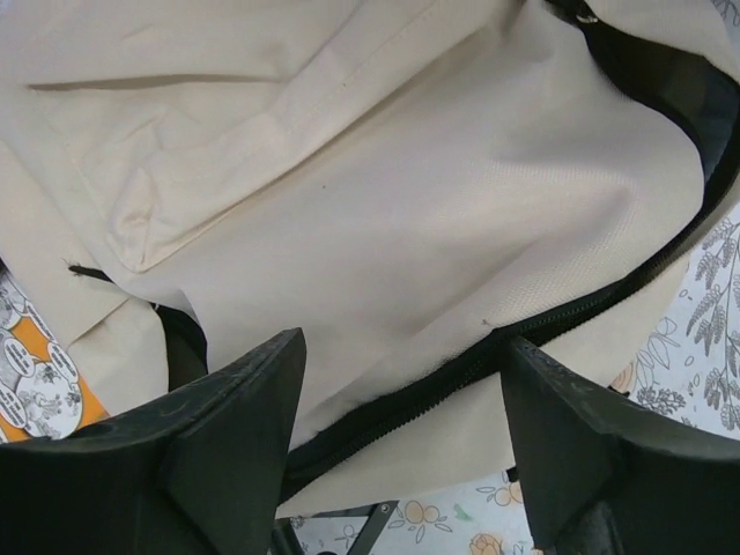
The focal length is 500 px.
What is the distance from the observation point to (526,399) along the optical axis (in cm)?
11.5

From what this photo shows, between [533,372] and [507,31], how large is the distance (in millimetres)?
185

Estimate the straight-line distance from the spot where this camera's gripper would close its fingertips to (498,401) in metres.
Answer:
0.04

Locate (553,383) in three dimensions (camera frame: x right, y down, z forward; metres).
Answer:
(0.037, 0.021, 0.098)

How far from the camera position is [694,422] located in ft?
0.79

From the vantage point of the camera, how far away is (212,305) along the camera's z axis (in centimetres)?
21.4

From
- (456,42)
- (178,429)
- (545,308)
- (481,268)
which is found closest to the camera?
(178,429)

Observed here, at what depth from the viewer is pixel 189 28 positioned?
0.856 ft

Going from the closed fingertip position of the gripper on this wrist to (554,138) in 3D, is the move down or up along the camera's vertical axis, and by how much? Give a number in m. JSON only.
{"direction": "up", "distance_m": 0.071}

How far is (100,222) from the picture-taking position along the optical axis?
276 millimetres

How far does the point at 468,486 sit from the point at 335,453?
14.9 cm

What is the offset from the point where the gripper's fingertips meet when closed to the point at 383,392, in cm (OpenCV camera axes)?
(-0.3, 1.5, 0.4)

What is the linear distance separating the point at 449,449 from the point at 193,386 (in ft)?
0.31

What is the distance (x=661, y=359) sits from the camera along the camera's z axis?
24.5cm

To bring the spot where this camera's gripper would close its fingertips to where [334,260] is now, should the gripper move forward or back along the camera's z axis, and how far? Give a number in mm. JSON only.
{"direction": "forward", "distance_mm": 36}

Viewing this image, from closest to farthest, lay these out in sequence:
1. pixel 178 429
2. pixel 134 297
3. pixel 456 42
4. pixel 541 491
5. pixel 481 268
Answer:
pixel 178 429
pixel 541 491
pixel 481 268
pixel 456 42
pixel 134 297

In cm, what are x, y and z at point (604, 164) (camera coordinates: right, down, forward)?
(7.7, -3.7, 15.8)

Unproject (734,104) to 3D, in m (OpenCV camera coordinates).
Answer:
(0.139, -0.066, 0.179)

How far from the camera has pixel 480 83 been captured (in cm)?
22.2

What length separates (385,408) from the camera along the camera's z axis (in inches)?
5.91

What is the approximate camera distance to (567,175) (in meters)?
0.16

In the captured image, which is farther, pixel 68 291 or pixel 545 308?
pixel 68 291

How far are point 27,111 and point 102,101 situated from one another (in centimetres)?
5.1

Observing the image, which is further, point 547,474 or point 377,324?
point 377,324

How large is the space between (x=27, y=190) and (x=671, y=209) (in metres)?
0.34

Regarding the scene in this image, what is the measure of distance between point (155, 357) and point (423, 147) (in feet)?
0.55

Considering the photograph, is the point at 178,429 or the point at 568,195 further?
the point at 568,195
